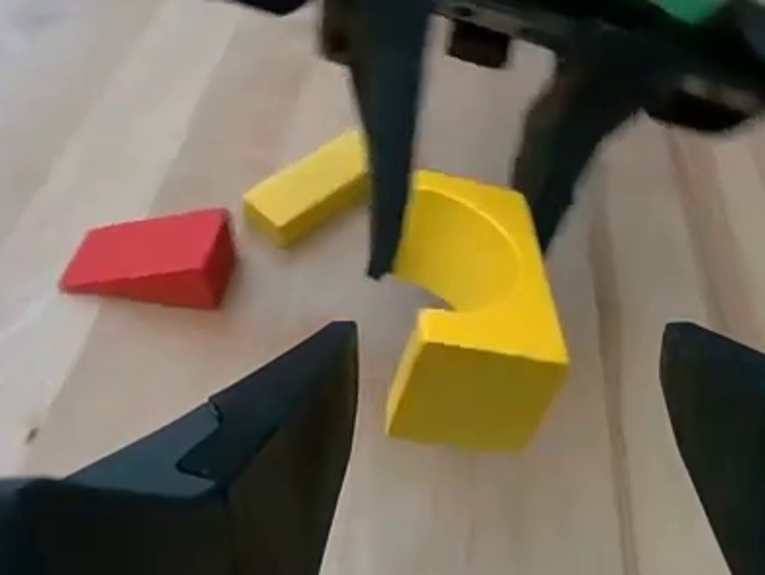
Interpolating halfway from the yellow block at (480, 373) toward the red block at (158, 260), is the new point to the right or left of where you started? Left
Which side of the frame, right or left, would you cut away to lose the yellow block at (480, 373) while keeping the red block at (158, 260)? Right
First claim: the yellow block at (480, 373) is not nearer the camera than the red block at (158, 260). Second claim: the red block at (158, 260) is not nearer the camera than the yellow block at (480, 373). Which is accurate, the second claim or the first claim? The second claim
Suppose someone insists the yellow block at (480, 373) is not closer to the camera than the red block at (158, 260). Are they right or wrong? Wrong
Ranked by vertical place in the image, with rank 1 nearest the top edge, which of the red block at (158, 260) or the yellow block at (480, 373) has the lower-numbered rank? The red block
